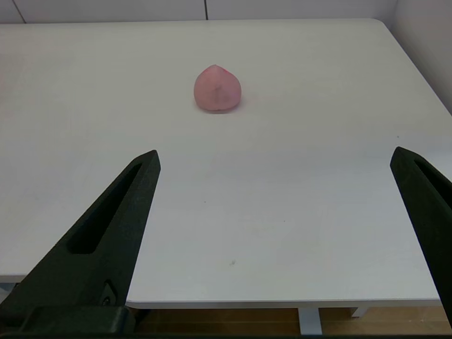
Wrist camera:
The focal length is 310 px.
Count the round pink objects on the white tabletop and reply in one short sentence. There is one round pink object on the tabletop.
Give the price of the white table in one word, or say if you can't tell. Unknown
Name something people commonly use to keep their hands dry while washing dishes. Rubber gloves
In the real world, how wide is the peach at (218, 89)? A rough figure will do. 6 cm
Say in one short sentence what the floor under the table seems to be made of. The floor seems to be made of wood or a wood-look material.
